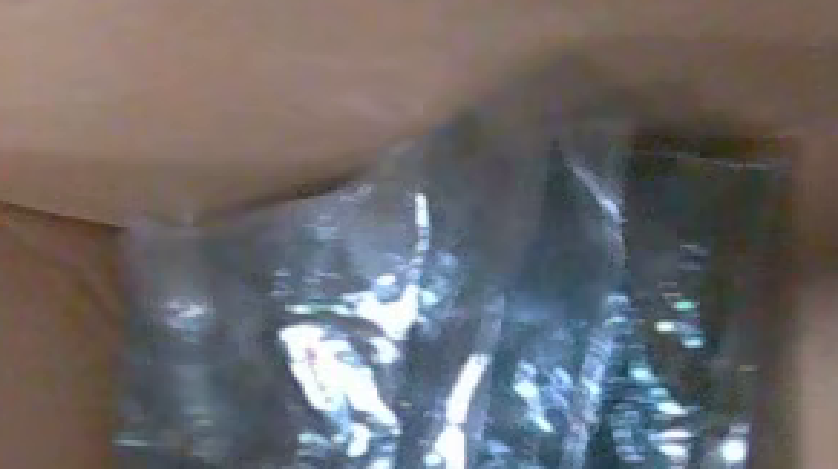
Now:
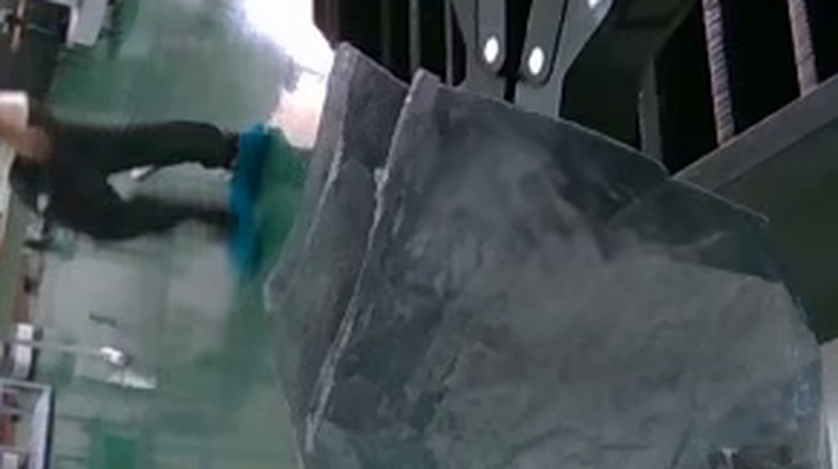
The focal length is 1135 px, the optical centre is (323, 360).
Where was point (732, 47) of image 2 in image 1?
out of view
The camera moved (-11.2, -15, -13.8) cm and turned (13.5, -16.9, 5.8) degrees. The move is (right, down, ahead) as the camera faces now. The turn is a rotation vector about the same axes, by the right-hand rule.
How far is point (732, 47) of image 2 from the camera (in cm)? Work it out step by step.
In image 1: out of view, so can't triangulate
Depth: about 42.6 cm
